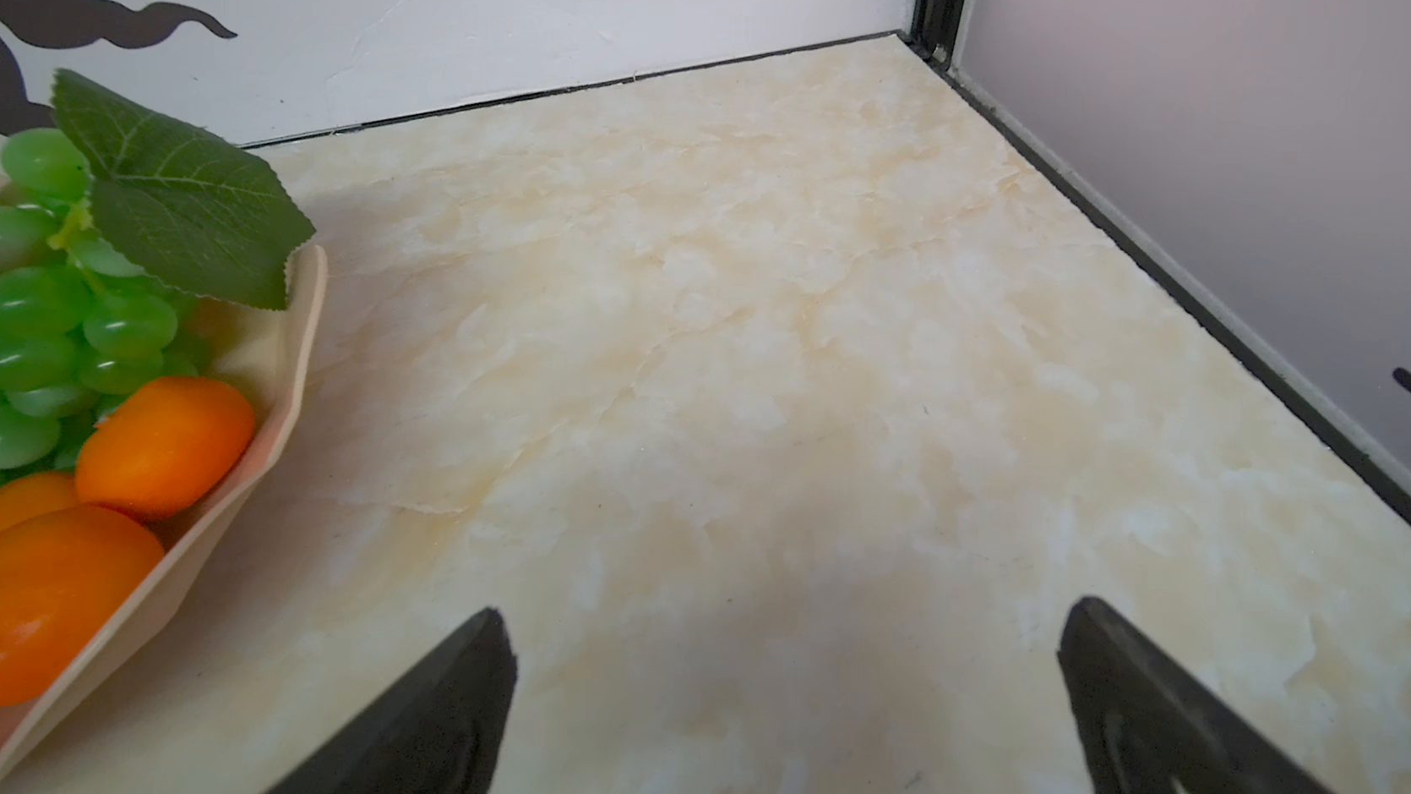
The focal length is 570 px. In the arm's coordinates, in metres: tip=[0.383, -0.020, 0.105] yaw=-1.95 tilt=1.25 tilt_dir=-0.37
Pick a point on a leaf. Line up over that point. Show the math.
Leaf: at (175, 197)
Going straight down, the gripper lands at: (799, 761)
Error right in the picture ~ -0.185 m
Error up in the picture ~ 0.108 m
Picture right, in the arm's axes = (cos(yaw), sin(yaw)) = (cos(-1.95), sin(-1.95)) = (-0.370, -0.929)
Picture up, in the arm's axes = (-sin(yaw), cos(yaw)) = (0.929, -0.370)
Move = error right * picture right + error up * picture up = -0.185 * (-0.370, -0.929) + 0.108 * (0.929, -0.370) = (0.169, 0.132) m
New position = tip + move = (0.383, -0.020) + (0.169, 0.132) = (0.552, 0.112) m
Length of the move = sqrt(0.169**2 + 0.132**2) = 0.214 m
Lined up before moving (within 0.02 m)? 0.214 >= 0.02, so no
